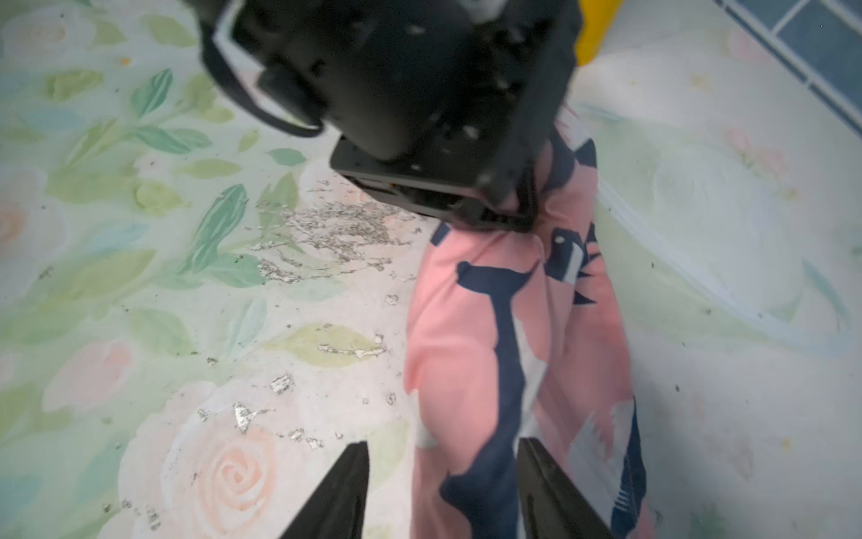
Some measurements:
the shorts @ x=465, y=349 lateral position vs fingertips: 13 mm to the right
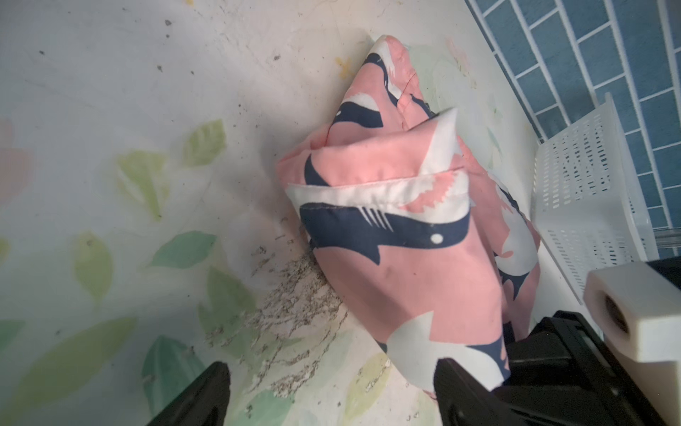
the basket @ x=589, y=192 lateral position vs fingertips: 356 mm to the right
